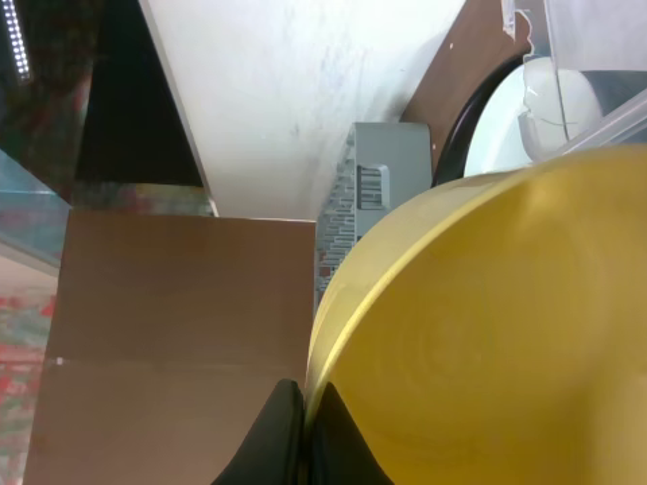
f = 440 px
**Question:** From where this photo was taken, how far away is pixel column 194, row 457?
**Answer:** about 107.7 cm

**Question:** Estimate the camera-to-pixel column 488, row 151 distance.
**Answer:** about 40.3 cm

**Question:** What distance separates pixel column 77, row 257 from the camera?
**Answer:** about 116.9 cm

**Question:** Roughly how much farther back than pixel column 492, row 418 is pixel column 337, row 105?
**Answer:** about 56.5 cm

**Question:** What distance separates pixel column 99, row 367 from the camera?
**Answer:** about 110.5 cm

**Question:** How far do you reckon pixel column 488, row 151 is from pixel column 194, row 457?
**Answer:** about 103.1 cm

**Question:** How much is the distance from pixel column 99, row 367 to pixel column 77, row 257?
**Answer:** about 30.3 cm

